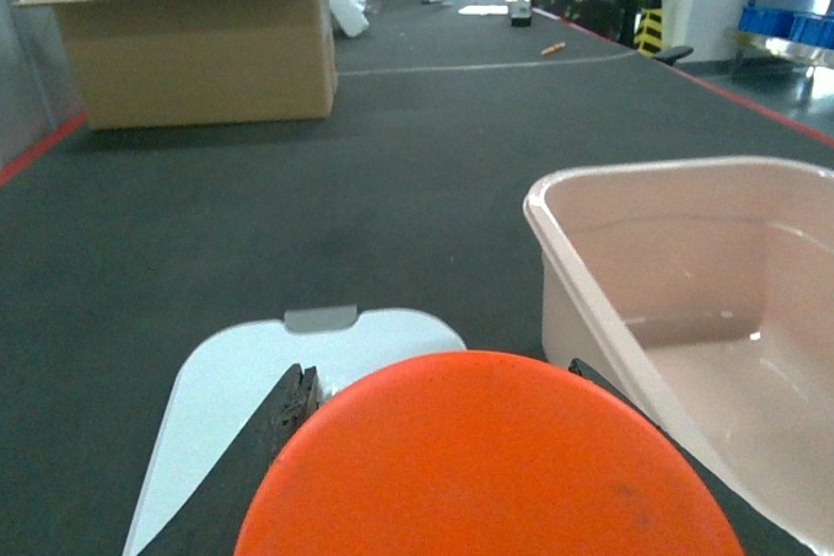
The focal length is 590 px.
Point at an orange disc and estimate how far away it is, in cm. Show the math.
Pixel: (461, 469)
Edges: (269, 470), (692, 470)
Apparent span = 692 - 269 = 423 px
Actual span ~ 4.8 cm
Depth = focal length * actual span / apparent span = 590 * 4.8 / 423 = 6.7 cm
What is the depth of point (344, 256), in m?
0.658
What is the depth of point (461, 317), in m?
0.545
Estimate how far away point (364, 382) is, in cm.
6.9
